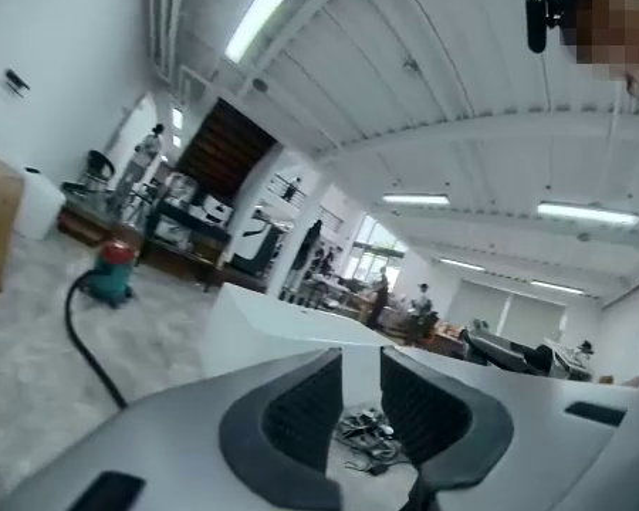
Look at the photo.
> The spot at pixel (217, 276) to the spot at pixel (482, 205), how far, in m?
4.33 m
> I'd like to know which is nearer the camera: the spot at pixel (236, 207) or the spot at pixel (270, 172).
The spot at pixel (270, 172)
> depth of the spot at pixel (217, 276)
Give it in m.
3.33 m
